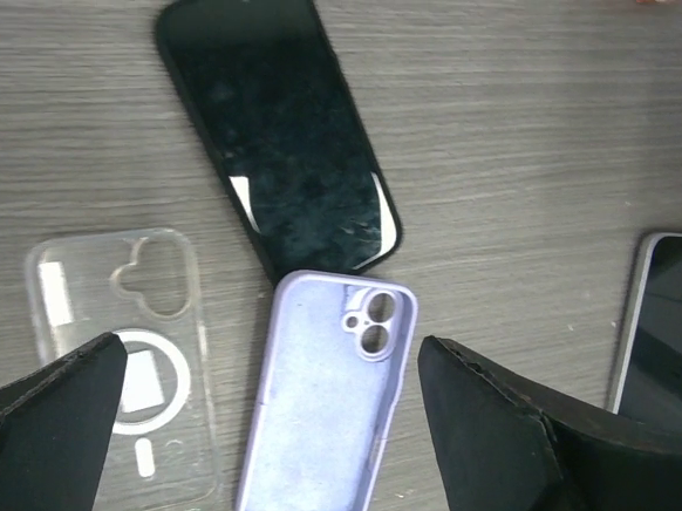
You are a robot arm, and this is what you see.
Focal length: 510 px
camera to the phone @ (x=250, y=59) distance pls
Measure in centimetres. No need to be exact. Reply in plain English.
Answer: Roughly 23 cm from the viewpoint.
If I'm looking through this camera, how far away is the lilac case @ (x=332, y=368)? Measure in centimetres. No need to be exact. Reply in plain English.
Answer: It's roughly 27 cm from the lens.
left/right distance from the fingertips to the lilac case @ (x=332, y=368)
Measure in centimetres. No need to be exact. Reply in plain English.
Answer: I'd say 3 cm right.
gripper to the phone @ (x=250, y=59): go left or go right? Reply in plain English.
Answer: Left, judging by the image.
